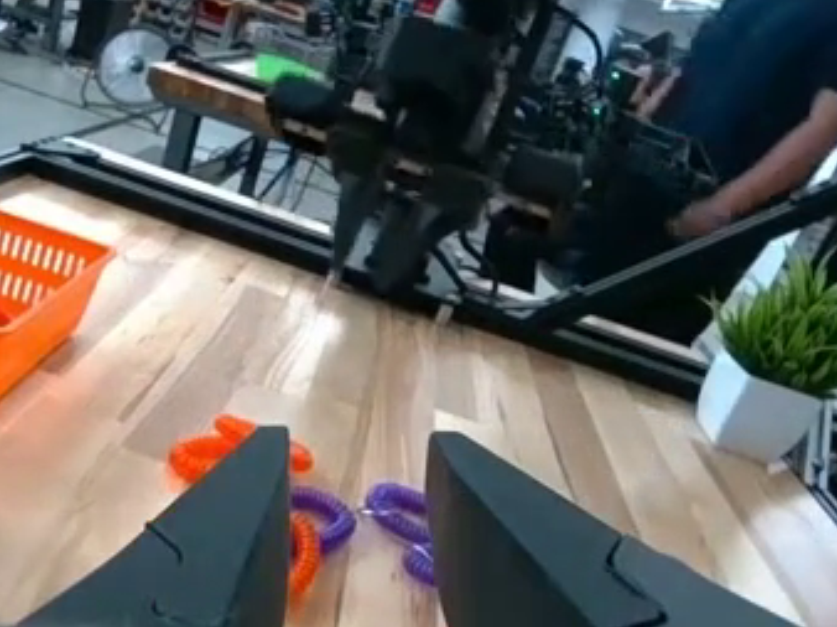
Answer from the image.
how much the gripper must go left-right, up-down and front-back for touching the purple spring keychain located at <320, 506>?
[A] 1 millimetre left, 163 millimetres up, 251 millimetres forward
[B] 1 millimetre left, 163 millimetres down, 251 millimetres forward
B
